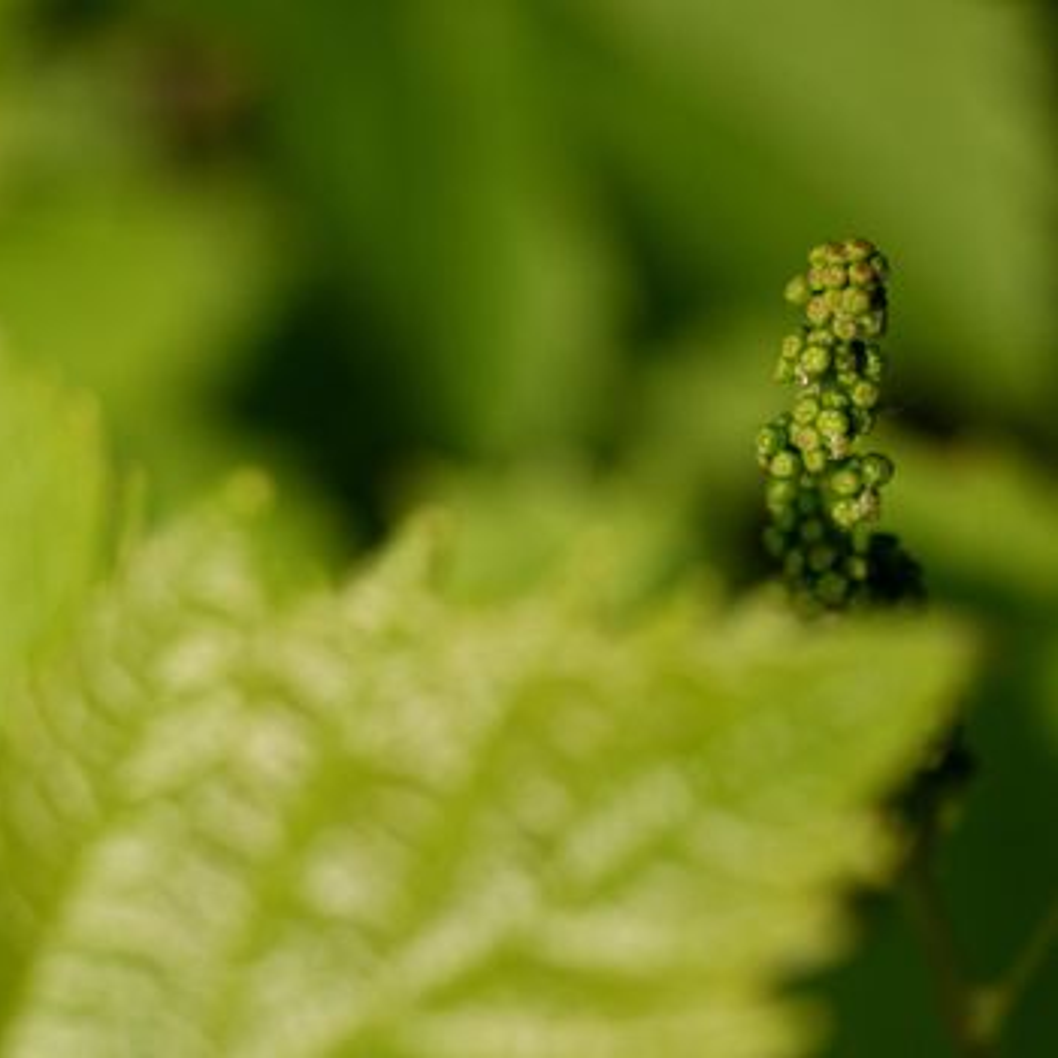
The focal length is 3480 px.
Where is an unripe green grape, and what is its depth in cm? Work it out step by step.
Position in the image: (829, 430)
Opposite edges: (820, 609), (838, 243)
Apparent size = √((838 - 820)² + (609 - 243)²) = 366 px
Actual size ≈ 3.5 cm
Distance = focal length × actual size / apparent size = 3480 × 3.5 / 366 = 33.3 cm
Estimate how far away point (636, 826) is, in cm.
32.9
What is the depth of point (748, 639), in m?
0.325
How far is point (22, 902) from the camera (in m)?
0.361
